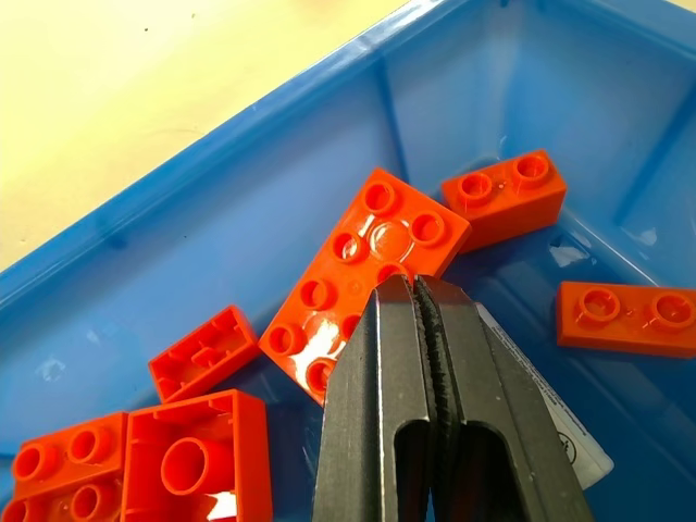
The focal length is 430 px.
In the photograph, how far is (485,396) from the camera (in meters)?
0.060

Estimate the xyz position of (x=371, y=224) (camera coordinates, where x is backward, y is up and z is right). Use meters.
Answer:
(-0.119, 0.010, 0.008)

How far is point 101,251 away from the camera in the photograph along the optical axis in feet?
0.341

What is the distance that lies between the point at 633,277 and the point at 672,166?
37 millimetres

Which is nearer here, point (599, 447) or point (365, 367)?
point (365, 367)

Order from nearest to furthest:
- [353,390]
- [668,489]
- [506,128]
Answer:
[353,390]
[668,489]
[506,128]

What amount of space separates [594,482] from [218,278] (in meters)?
0.115

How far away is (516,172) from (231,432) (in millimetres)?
109

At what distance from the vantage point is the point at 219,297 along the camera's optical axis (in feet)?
0.448

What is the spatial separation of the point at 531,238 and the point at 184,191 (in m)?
0.109

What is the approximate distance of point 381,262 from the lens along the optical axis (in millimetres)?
114

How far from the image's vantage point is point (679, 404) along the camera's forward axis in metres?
0.113

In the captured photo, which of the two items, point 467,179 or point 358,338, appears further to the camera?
point 467,179

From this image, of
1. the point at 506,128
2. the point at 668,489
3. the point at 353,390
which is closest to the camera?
the point at 353,390

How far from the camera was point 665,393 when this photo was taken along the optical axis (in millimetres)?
115

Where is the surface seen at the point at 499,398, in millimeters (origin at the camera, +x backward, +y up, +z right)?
(-60, -19, 22)

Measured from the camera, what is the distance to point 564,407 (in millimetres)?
115

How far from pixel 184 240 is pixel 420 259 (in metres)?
0.063

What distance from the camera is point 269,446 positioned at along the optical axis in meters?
0.125

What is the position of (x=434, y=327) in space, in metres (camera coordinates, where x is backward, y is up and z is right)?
(-0.073, -0.011, 0.016)

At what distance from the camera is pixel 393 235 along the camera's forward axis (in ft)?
0.381

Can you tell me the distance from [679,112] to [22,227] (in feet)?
0.803

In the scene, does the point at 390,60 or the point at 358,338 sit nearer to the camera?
the point at 358,338
